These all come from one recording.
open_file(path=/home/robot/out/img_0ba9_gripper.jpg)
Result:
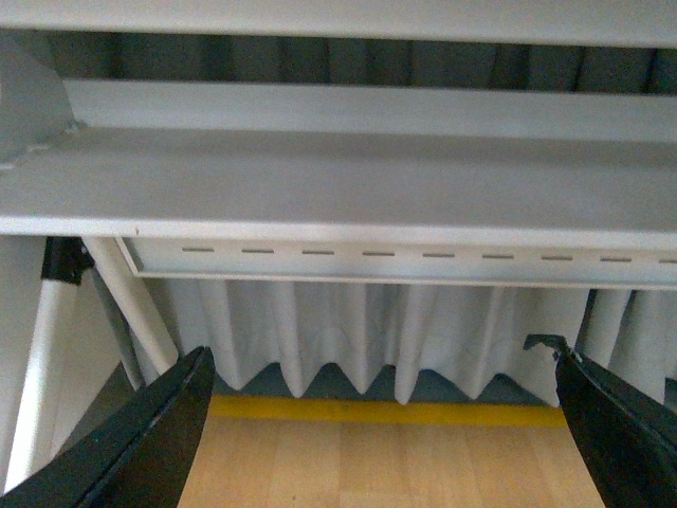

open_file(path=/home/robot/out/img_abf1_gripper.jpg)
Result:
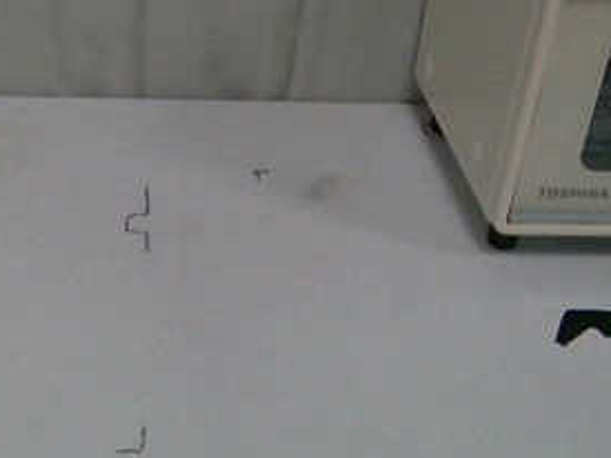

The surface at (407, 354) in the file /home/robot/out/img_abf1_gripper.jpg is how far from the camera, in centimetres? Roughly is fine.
50 cm

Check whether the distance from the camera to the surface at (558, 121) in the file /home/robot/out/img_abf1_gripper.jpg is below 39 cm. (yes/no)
no

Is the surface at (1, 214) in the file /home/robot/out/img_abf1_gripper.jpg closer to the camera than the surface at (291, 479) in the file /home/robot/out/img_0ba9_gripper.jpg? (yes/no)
yes

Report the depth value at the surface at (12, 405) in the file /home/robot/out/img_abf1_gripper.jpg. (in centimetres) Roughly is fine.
43 cm

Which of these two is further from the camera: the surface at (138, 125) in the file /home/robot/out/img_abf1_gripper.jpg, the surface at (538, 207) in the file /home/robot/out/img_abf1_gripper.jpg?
the surface at (138, 125) in the file /home/robot/out/img_abf1_gripper.jpg

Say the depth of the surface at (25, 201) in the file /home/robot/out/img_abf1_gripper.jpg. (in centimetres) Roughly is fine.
57 cm

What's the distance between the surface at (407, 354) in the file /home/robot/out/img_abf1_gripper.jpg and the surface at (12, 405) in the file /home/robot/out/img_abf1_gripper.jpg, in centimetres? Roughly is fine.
21 cm

